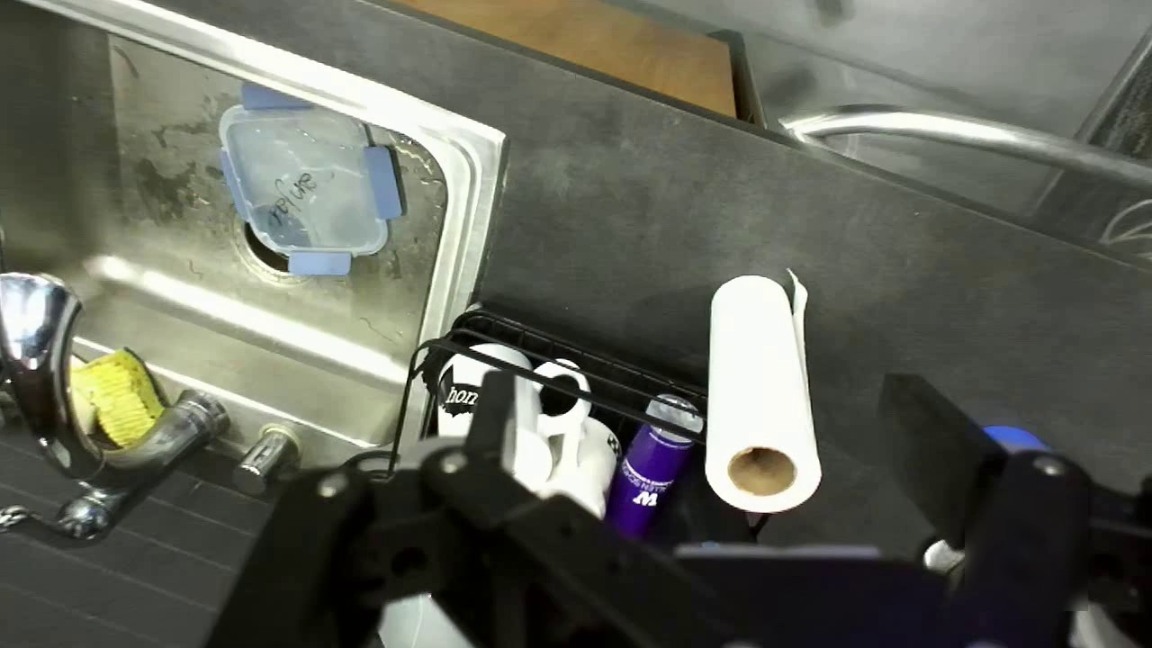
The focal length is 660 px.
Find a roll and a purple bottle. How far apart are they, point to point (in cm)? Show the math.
Roll: pixel (774, 471), depth ≈ 41.8 cm
Purple bottle: pixel (645, 473), depth ≈ 55.6 cm
Difference across the image ≈ 7.5 cm
Depth difference = 55.6 - 41.8 = 13.8 cm
Total distance = √(difference across the image² + depth difference²) = √(7.5² + 13.8²) = 15.7 cm
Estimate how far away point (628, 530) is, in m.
0.58
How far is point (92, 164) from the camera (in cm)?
76.5
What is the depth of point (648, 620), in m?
0.07
